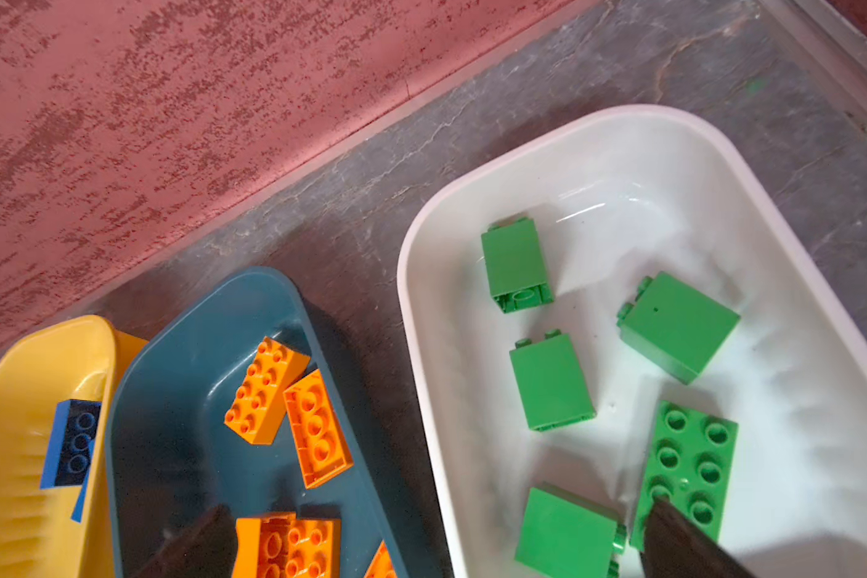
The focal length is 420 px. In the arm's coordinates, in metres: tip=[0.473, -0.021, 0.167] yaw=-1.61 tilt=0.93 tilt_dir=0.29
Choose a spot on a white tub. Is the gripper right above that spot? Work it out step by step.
White tub: at (853, 524)
Where the gripper would land: (530, 503)
Error right in the picture ≈ 0.124 m
Error up in the picture ≈ -0.007 m
Picture right, in the arm's axes = (cos(yaw), sin(yaw)) = (cos(-1.61), sin(-1.61)) = (-0.039, -0.999)
Picture up, in the arm's axes = (-sin(yaw), cos(yaw)) = (0.999, -0.039)
Move = error right × picture right + error up × picture up = 0.124 × (-0.039, -0.999) + (-0.007) × (0.999, -0.039) = (-0.012, -0.124) m
Target = tip + move = (0.473, -0.021) + (-0.012, -0.124) = (0.461, -0.145) m
Distance to move = √((-0.012)² + (-0.124)²) = 0.125 m
Lined up (within 0.02 m)? 0.125 ≥ 0.02, so no
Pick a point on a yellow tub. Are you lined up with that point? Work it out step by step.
Yellow tub: at (23, 573)
Where the gripper would land: (530, 503)
Error right in the picture ≈ -0.417 m
Error up in the picture ≈ -0.052 m
Picture right, in the arm's axes = (cos(yaw), sin(yaw)) = (cos(-1.61), sin(-1.61)) = (-0.039, -0.999)
Picture up, in the arm's axes = (-sin(yaw), cos(yaw)) = (0.999, -0.039)
Move = error right × picture right + error up × picture up = -0.417 × (-0.039, -0.999) + (-0.052) × (0.999, -0.039) = (-0.036, 0.419) m
Target = tip + move = (0.473, -0.021) + (-0.036, 0.419) = (0.437, 0.398) m
Distance to move = √((-0.036)² + 0.419²) = 0.421 m
Lined up (within 0.02 m)? 0.421 ≥ 0.02, so no
